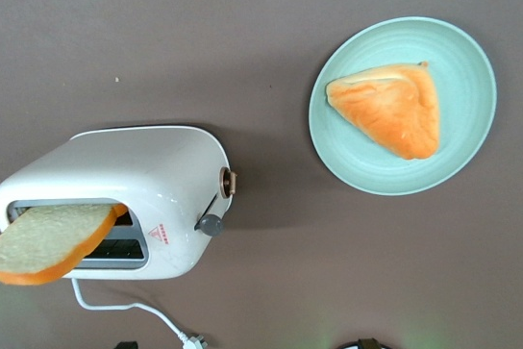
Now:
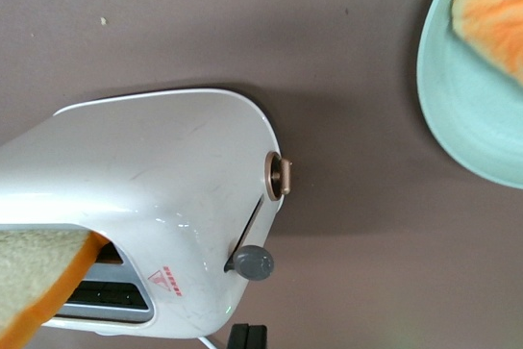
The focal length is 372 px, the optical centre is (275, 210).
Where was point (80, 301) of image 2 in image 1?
[95, 257]
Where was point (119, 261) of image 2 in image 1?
[130, 224]
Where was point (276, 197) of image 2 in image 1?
[226, 196]
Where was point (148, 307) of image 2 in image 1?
[144, 256]
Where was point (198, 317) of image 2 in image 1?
[177, 259]
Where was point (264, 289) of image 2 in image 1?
[215, 275]
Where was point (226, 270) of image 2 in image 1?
[195, 229]
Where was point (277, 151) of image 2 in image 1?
[227, 167]
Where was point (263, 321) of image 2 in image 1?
[215, 301]
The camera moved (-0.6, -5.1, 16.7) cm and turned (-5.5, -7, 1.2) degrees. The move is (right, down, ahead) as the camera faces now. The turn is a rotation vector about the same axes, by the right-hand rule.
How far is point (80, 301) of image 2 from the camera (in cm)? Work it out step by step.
Match in image 1: (95, 257)
Lens distortion: small
Without the rotation = (95, 257) rotated by (5.5, 7, -1.2) degrees = (150, 223)
Shift in y = 223 - 301 = -78 px
Pixels from centre = 223 - 210 = 13 px
Depth = (focal length * move down - pixels from centre * move ahead) / shift = (372 * (-5.1) - 13 * 16.7) / (-78) = (-1897.2 - 217.1) / (-78) = -2114.3 / (-78) = 27.1 cm
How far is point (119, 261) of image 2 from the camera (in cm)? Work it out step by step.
Match in image 1: (130, 224)
Lens distortion: small
Without the rotation = (130, 224) rotated by (5.5, 7, -1.2) degrees = (180, 191)
Shift in y = 191 - 261 = -70 px
Pixels from centre = 191 - 210 = -19 px
Depth = (focal length * move down - pixels from centre * move ahead) / shift = (372 * (-5.1) - (-19) * 16.7) / (-70) = (-1897.2 - (-317.3)) / (-70) = -1579.9 / (-70) = 22.6 cm
